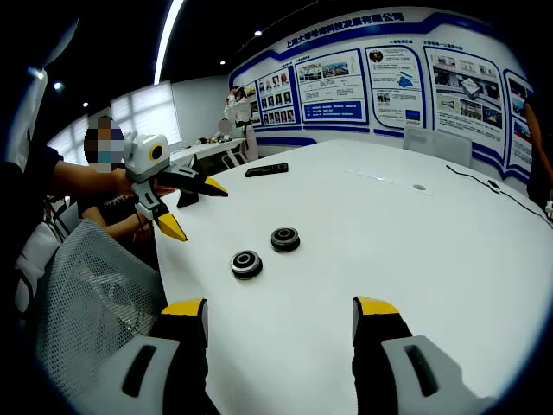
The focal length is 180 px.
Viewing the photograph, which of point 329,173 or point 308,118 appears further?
point 308,118

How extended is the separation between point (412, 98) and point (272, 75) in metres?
2.307

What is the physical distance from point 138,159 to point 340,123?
248.8 centimetres

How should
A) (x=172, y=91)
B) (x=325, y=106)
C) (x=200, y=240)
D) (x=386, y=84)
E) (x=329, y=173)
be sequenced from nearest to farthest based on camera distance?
(x=200, y=240), (x=329, y=173), (x=386, y=84), (x=325, y=106), (x=172, y=91)

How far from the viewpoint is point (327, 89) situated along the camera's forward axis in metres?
2.007

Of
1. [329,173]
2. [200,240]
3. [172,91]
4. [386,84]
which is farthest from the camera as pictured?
[172,91]

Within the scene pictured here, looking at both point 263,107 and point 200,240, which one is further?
point 263,107

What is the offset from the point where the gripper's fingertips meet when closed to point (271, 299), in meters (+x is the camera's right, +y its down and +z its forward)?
(-0.014, 0.039, 0.076)

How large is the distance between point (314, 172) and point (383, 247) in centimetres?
39.0

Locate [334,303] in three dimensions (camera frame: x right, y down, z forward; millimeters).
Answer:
(62, 101, 183)

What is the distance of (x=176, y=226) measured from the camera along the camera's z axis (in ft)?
0.724

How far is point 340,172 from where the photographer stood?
1.840 ft

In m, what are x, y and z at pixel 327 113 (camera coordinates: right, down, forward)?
(0.657, -1.411, 2.230)

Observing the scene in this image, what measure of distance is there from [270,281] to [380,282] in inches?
5.58

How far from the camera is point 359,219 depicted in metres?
0.321

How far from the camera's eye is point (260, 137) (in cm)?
354.4

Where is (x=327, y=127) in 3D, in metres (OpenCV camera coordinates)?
(0.681, -1.240, 2.344)

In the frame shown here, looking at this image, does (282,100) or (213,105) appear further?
(213,105)

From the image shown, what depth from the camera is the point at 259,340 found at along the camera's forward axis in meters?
0.156

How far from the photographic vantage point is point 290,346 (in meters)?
0.146

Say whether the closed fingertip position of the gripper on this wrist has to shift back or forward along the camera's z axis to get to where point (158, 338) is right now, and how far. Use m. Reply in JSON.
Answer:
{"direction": "back", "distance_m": 0.072}

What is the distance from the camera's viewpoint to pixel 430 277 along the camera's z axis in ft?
0.568

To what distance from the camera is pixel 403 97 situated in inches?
53.24

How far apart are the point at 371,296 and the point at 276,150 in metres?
3.479

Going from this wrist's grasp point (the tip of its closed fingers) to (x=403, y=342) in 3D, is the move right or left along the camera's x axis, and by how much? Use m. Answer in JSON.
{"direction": "right", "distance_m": 0.048}

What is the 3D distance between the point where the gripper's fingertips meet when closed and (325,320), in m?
0.078

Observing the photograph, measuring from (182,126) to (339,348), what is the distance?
436.4cm
